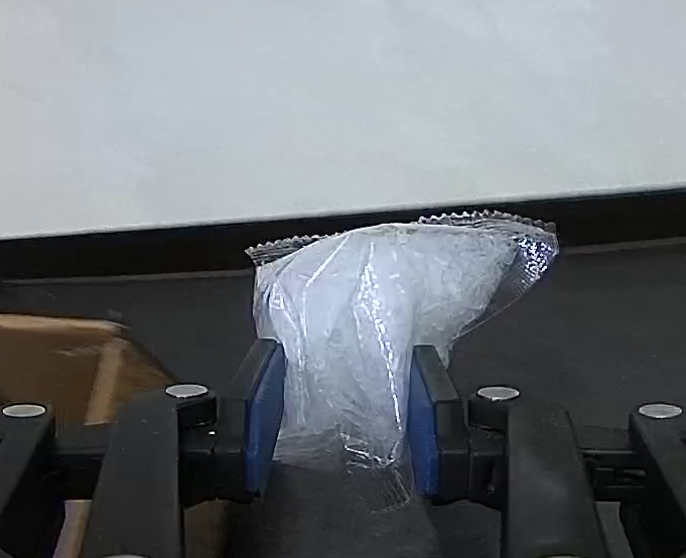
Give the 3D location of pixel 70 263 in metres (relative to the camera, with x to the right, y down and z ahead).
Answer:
(-0.123, -0.005, 0.324)

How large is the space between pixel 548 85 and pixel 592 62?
0.03 m

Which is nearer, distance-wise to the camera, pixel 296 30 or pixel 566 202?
pixel 566 202

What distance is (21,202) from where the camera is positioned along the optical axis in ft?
1.28

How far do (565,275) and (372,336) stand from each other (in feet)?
0.51

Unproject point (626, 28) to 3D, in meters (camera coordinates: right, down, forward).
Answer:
(0.137, -0.117, 0.328)

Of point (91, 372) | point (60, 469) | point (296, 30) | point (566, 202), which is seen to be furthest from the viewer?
point (296, 30)

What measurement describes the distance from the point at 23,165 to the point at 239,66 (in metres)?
0.14

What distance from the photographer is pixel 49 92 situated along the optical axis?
0.44 m

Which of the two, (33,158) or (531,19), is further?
(33,158)

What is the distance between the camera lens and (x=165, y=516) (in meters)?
0.07

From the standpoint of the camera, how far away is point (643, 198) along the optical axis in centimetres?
24.3

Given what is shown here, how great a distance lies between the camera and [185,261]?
0.31 meters

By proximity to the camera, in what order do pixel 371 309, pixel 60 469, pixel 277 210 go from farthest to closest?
pixel 277 210 > pixel 371 309 > pixel 60 469

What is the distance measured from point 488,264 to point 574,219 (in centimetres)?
12.8

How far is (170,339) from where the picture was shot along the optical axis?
0.998 feet

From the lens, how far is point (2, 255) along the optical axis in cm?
32.8

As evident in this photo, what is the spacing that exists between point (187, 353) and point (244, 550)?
0.282 ft

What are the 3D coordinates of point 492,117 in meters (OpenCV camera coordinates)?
(0.067, -0.072, 0.326)

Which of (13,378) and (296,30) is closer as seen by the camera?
(13,378)

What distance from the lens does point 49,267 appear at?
0.33 metres

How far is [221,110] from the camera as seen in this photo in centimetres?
38.3

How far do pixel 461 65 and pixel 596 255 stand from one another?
12.9cm
